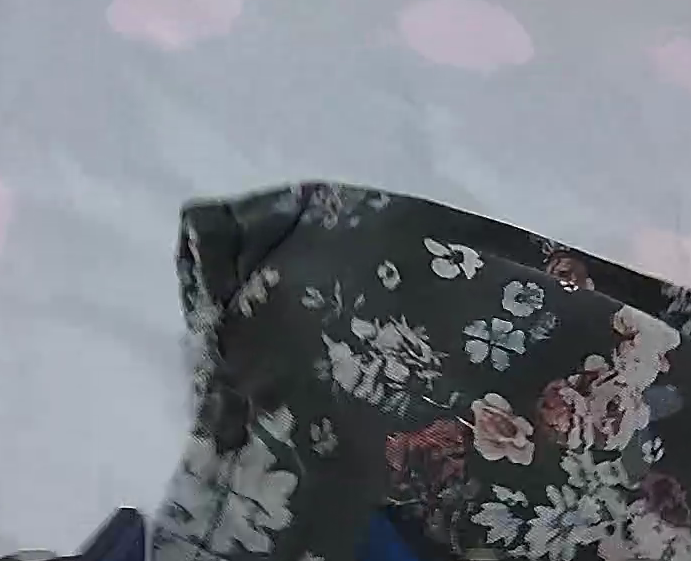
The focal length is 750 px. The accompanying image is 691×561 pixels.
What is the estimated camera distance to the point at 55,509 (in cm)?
17.0

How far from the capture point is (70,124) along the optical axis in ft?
0.864

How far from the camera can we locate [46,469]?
17.7 centimetres

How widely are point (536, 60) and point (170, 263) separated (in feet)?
0.590

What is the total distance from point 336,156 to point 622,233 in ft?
0.329

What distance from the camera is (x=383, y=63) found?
0.294 metres

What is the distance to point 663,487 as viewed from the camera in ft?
0.531

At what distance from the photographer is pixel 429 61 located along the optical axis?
0.973 feet

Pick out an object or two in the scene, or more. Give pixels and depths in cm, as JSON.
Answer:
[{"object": "dark floral garment", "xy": [559, 420], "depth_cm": 16.7}]

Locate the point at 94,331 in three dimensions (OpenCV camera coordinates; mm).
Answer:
(-71, 14, 205)

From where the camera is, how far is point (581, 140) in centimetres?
27.1

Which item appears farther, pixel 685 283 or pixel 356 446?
pixel 685 283

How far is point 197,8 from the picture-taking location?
319 millimetres

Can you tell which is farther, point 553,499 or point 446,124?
point 446,124

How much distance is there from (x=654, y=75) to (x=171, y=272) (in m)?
0.226

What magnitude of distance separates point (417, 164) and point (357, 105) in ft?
0.121

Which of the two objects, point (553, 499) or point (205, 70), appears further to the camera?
point (205, 70)

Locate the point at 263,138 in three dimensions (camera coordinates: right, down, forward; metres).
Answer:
(-0.028, -0.050, 0.261)
